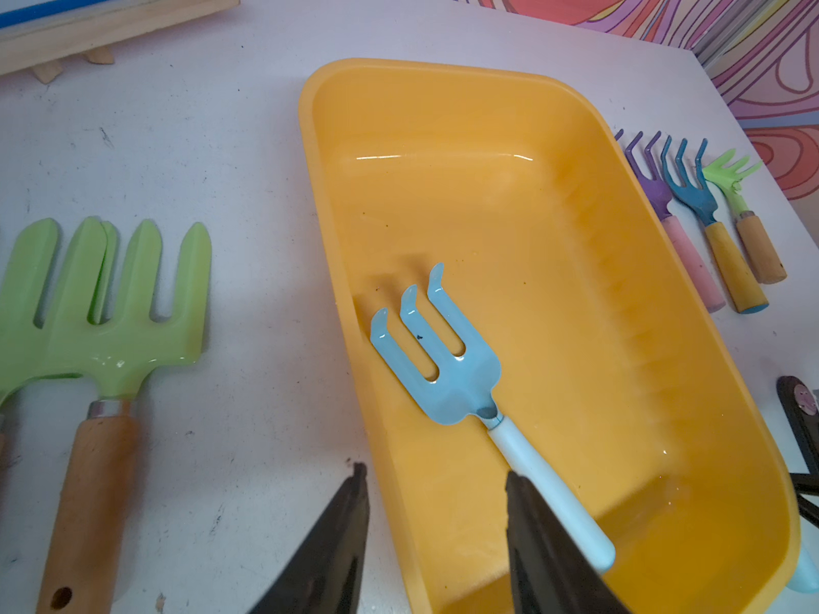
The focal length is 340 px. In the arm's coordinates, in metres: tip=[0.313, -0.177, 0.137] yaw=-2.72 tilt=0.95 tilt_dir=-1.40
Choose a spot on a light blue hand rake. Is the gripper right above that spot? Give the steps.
Light blue hand rake: at (441, 362)
Spot straight below the gripper: (392, 490)
Error right in the picture ≈ 0.045 m
Error up in the picture ≈ 0.072 m
Picture right, in the arm's axes = (cos(yaw), sin(yaw)) = (cos(-2.72), sin(-2.72)) = (-0.912, -0.409)
Picture up, in the arm's axes = (-sin(yaw), cos(yaw)) = (0.409, -0.912)
Move = error right × picture right + error up × picture up = 0.045 × (-0.912, -0.409) + 0.072 × (0.409, -0.912) = (-0.012, -0.084) m
Goal = tip + move = (0.313, -0.177) + (-0.012, -0.084) = (0.301, -0.261) m
Length of the move = √((-0.012)² + (-0.084)²) = 0.085 m
Lined up (within 0.02 m)? 0.085 ≥ 0.02, so no
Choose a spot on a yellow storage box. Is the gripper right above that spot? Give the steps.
Yellow storage box: at (473, 213)
Spot straight below the gripper: (392, 490)
Error right in the picture ≈ 0.075 m
Error up in the picture ≈ 0.197 m
Picture right, in the arm's axes = (cos(yaw), sin(yaw)) = (cos(-2.72), sin(-2.72)) = (-0.912, -0.409)
Picture up, in the arm's axes = (-sin(yaw), cos(yaw)) = (0.409, -0.912)
Move = error right × picture right + error up × picture up = 0.075 × (-0.912, -0.409) + 0.197 × (0.409, -0.912) = (0.012, -0.210) m
Goal = tip + move = (0.313, -0.177) + (0.012, -0.210) = (0.325, -0.387) m
Length of the move = √(0.012² + (-0.210)²) = 0.210 m
Lined up (within 0.02 m)? 0.210 ≥ 0.02, so no
